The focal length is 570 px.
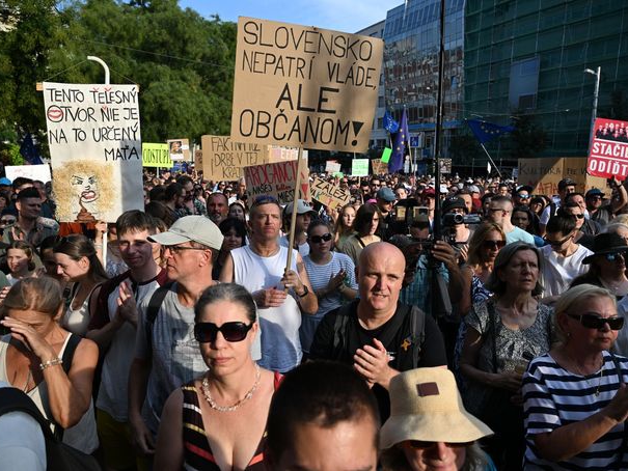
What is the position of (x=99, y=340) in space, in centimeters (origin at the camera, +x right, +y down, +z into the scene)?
(-119, 58, 313)

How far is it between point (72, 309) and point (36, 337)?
1284 mm

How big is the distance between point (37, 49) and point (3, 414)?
1788cm

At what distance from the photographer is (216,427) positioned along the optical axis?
7.02ft

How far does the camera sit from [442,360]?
9.04 feet

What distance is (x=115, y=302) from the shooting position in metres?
3.22

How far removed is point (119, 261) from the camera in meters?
5.08

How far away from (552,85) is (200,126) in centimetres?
3105

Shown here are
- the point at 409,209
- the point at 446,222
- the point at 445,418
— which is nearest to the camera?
the point at 445,418

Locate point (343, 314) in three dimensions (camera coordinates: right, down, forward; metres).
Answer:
(0.15, 0.40, 2.87)

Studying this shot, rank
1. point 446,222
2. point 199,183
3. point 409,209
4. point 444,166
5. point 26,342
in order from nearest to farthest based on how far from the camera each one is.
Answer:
1. point 26,342
2. point 446,222
3. point 409,209
4. point 199,183
5. point 444,166

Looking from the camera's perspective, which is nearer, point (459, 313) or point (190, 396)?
point (190, 396)

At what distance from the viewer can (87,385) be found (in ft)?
8.55

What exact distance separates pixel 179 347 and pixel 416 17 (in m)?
72.7

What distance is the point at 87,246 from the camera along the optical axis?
3.85 meters

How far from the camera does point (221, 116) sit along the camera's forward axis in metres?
36.0

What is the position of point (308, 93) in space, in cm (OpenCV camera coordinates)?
(-4, -108, 433)

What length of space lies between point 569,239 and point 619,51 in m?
44.2

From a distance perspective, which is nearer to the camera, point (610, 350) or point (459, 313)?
point (610, 350)

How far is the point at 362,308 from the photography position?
282cm

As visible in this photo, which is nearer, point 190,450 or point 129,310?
point 190,450

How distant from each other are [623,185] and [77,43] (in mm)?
17192

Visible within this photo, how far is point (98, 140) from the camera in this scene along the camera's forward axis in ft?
20.2
